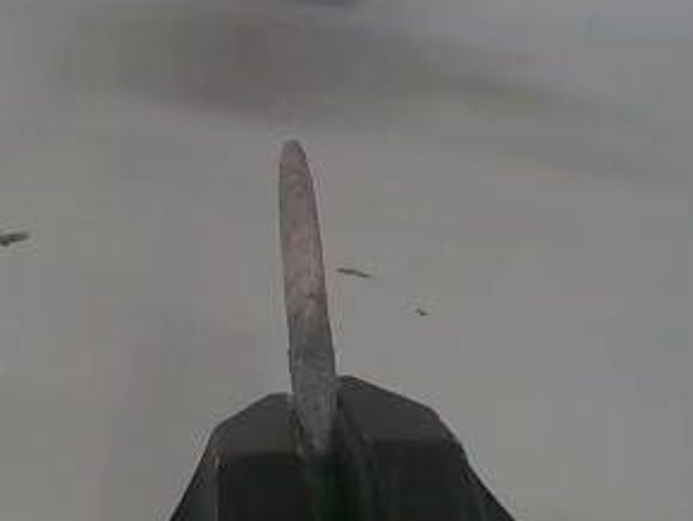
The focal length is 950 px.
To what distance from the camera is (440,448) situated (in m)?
0.079

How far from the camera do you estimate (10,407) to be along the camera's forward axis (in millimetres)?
140

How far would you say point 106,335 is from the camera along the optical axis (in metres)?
0.151

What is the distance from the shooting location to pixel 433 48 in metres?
0.215

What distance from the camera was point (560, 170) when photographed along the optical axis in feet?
0.658

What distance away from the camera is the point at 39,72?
18.5cm

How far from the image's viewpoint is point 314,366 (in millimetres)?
92
